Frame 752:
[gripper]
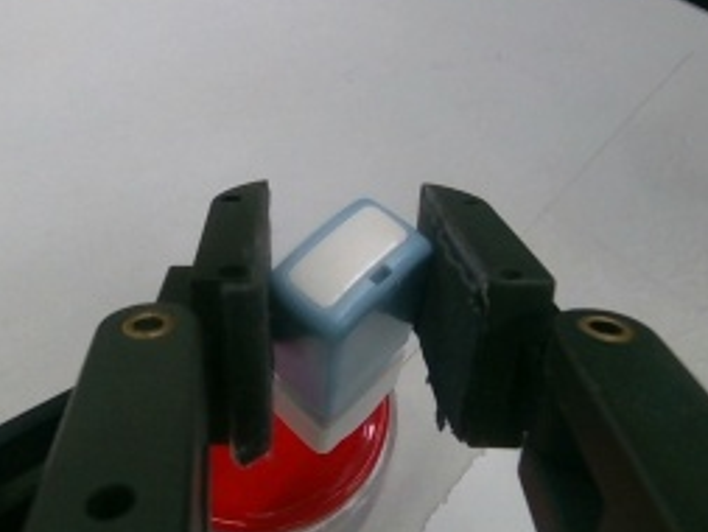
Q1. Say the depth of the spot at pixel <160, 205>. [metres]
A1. About 0.213 meters.

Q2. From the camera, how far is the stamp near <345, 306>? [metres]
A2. About 0.090 meters from the camera.

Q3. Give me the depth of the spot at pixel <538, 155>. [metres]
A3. Approximately 0.278 meters.

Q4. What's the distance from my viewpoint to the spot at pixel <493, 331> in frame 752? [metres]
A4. About 0.081 meters.

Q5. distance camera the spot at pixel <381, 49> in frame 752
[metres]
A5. 0.306 meters or so.

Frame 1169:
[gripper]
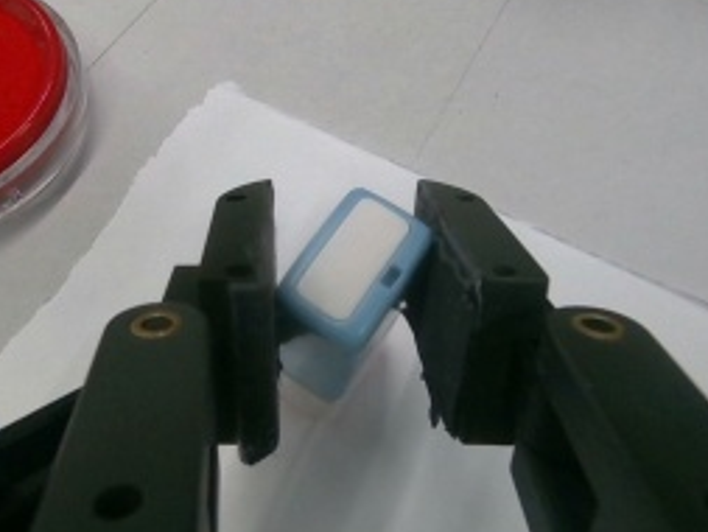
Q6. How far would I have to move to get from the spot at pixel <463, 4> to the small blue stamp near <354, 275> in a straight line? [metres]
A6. Around 0.128 meters.

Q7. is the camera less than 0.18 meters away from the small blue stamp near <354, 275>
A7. Yes

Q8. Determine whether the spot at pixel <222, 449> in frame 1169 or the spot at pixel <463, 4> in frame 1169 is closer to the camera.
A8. The spot at pixel <222, 449> in frame 1169 is closer to the camera.

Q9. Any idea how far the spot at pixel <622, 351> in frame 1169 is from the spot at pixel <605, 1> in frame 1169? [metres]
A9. About 0.158 meters.

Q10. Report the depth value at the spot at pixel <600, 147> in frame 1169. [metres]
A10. Maybe 0.165 meters.

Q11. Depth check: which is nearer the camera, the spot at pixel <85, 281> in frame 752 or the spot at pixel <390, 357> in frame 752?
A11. The nearer one is the spot at pixel <390, 357> in frame 752.

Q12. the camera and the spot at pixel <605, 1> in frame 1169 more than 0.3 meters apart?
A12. No

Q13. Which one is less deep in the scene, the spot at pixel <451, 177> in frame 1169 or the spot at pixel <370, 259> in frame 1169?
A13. Should be the spot at pixel <370, 259> in frame 1169.

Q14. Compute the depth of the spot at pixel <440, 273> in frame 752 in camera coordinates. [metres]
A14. That's 0.095 meters.

